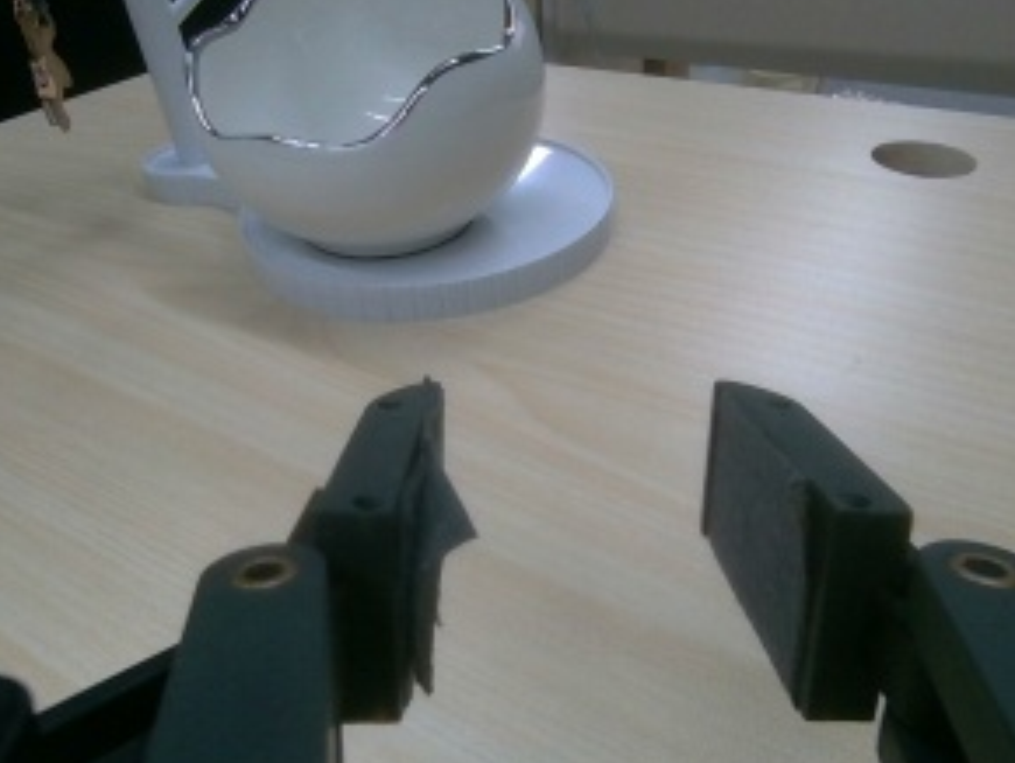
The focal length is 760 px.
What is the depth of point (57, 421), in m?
0.26
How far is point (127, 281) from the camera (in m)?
0.33
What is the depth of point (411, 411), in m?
0.09
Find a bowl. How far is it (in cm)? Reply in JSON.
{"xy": [365, 78], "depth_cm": 33.4}
